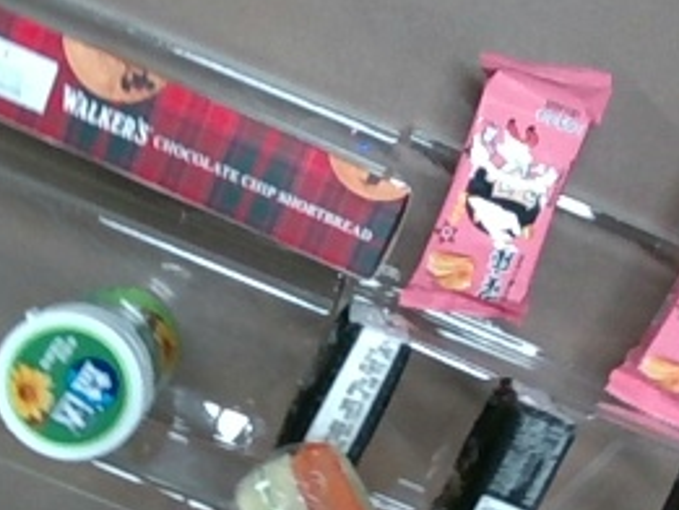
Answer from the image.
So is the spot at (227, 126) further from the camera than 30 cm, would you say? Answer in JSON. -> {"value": true}
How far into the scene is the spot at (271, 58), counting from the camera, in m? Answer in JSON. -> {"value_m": 0.511}
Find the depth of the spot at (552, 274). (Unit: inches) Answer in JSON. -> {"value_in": 20.3}
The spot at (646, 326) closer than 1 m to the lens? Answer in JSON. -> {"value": true}
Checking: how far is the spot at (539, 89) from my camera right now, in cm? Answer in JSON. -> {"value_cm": 44.4}
